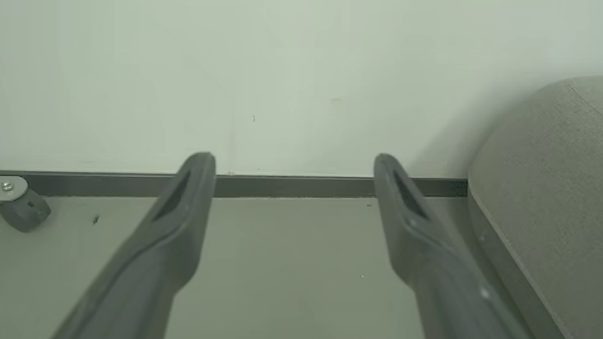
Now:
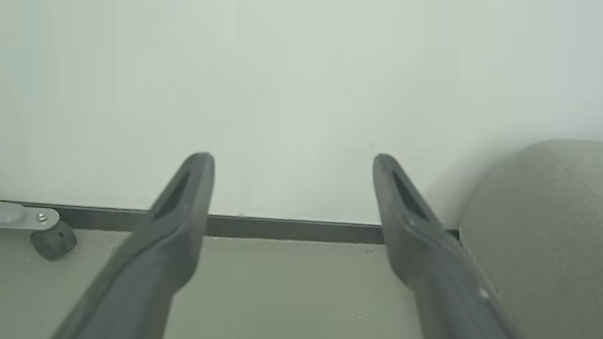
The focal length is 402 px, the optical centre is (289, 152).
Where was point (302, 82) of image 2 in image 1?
[287, 18]
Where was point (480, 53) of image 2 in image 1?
out of view
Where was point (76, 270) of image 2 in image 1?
[52, 240]
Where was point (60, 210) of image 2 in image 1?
[27, 177]
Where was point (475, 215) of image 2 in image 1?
[486, 164]
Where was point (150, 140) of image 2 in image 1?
[117, 94]
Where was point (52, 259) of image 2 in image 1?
[25, 231]
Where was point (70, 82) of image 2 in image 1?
[14, 30]
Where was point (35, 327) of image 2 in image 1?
[8, 306]
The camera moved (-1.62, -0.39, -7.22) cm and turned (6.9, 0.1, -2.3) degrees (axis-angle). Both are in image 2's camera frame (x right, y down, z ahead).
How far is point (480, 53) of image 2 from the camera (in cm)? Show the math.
In image 1: out of view, so can't triangulate
Depth by eye ≈ 58.9 cm
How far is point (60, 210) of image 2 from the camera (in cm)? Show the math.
In image 1: (27, 177)
Lens distortion: small
Corrected for the turn = (27, 177) rotated by (-6.9, -0.1, 2.3) degrees = (21, 215)
Shift in x = 21 − 60 = -39 px
Pixels from centre = 21 − 289 = -268 px
Depth = (focal length × move right − pixels from centre × move ahead) / shift = (402 × (-1.62) − (-268) × (-7.22)) / (-39) = (-651.24 − 1934.96) / (-39) = -2586.2 / (-39) = 66.3 cm
